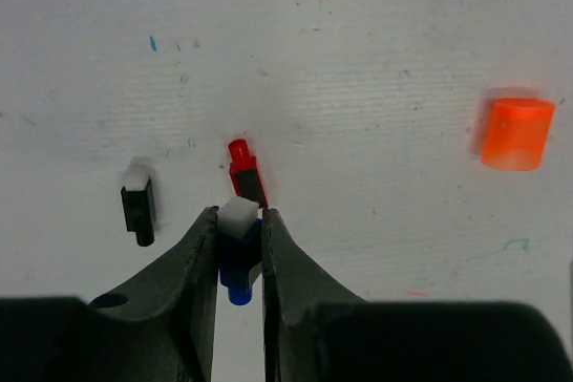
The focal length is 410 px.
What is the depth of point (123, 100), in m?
0.18
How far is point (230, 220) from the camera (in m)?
0.13
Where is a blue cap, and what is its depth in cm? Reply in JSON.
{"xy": [236, 263], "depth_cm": 13.0}
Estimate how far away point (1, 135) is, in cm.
18.7
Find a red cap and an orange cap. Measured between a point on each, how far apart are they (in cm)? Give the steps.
Red cap: pixel (243, 172), depth ≈ 18.6 cm
Orange cap: pixel (516, 133), depth ≈ 18.1 cm
Difference across the image ≈ 12.3 cm
Depth difference = 18.6 - 18.1 = 0.5 cm
Straight-line distance = sqrt(difference across the image^2 + depth difference^2) = sqrt(12.3^2 + 0.5^2) = 12.3 cm
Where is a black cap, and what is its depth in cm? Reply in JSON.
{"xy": [139, 206], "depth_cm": 19.1}
